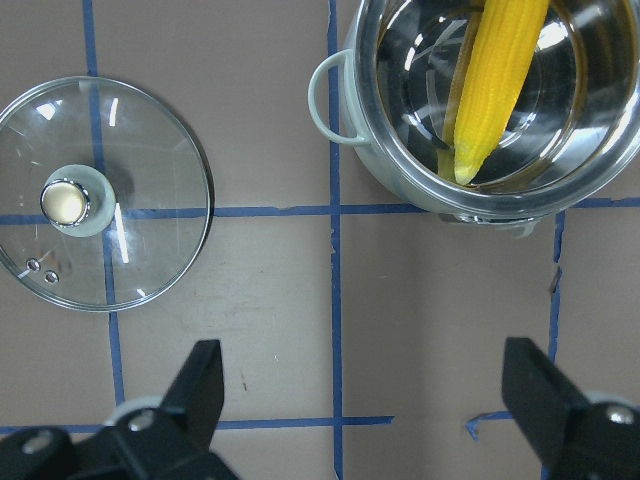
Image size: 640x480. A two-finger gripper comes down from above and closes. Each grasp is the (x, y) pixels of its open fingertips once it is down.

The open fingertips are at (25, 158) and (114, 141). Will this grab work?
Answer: No

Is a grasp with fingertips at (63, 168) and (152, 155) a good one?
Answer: No

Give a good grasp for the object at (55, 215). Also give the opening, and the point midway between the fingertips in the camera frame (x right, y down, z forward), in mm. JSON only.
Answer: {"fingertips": [[48, 232], [113, 175]], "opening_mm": 85, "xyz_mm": [-236, -33, 444]}

